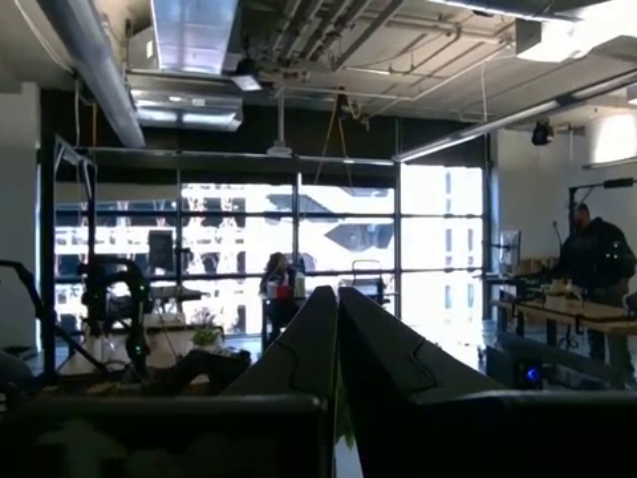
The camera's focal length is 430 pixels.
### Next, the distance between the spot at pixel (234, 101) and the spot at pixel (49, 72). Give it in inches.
Roughly 66.9 in.

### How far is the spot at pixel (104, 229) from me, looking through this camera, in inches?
Roughly 173.4 in.

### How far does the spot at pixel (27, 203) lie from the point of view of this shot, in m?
Roughly 3.587 m.

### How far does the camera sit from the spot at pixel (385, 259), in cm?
Roughly 515.8 cm.

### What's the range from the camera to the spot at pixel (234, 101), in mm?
Roughly 3908 mm.

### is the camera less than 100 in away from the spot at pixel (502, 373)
No.

